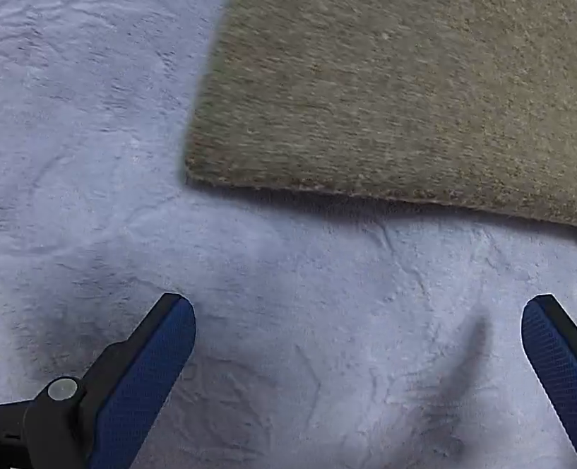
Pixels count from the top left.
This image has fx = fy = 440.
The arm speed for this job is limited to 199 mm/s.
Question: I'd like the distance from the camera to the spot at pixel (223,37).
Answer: 12.1 centimeters

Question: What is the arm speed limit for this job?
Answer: The arm speed limit is 199 mm/s.

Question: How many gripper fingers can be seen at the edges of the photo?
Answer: Two gripper fingers can be seen.

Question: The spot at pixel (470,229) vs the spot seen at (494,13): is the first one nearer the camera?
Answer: no

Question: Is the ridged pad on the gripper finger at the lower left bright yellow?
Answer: No, the ridged pad is dark blue, not bright yellow.

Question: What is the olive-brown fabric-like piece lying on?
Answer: It is lying on a pale bluish-grey, creased-looking surface.

